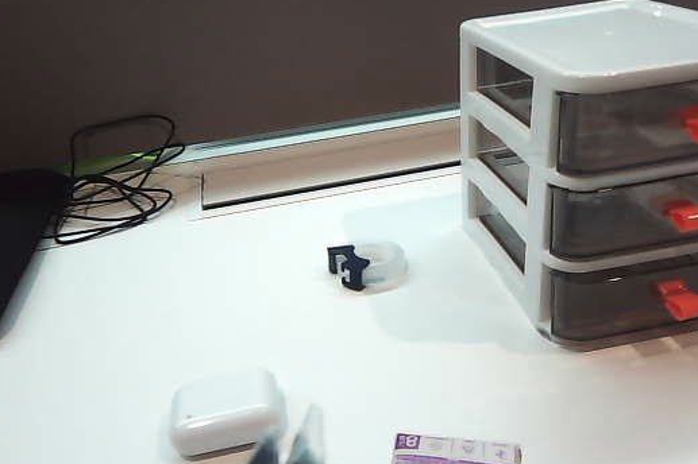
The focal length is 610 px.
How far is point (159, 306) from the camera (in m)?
0.428
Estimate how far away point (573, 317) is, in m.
0.344
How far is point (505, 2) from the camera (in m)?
0.648
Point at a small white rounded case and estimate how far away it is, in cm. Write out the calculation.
Pixel: (227, 413)
Opposite edges: (170, 425), (284, 399)
Apparent span = √((284 − 170)² + (425 − 399)²) = 117 px
Real span ≈ 5.6 cm
Distance from the camera = focal length × real span ÷ apparent span = 610 × 5.6 ÷ 117 = 29.2 cm
